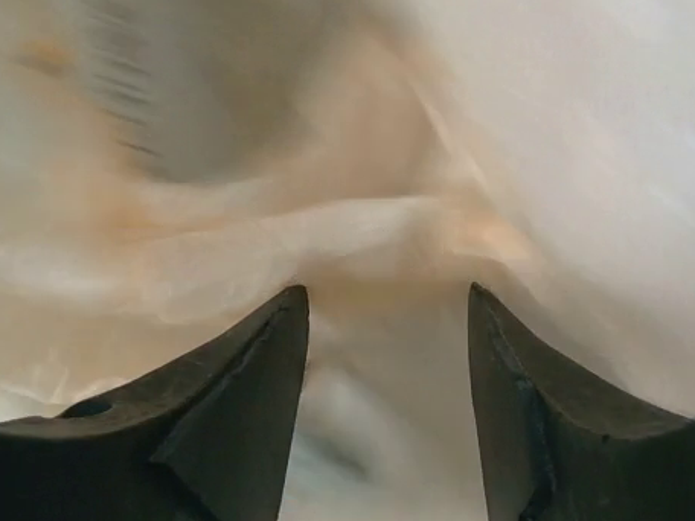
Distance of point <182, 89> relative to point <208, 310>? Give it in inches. They're about 2.2 in apart.
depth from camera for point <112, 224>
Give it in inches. Maybe 6.5 in.
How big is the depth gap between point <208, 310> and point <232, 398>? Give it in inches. Just about 2.7 in.
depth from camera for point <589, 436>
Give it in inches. The camera is 2.4 in from point <589, 436>.
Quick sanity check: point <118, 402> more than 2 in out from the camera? yes
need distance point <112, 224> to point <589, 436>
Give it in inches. Best guess: 5.5 in.
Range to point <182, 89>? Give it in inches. Point <182, 89> sits about 5.9 in away.
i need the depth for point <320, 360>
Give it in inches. It's about 6.2 in away.
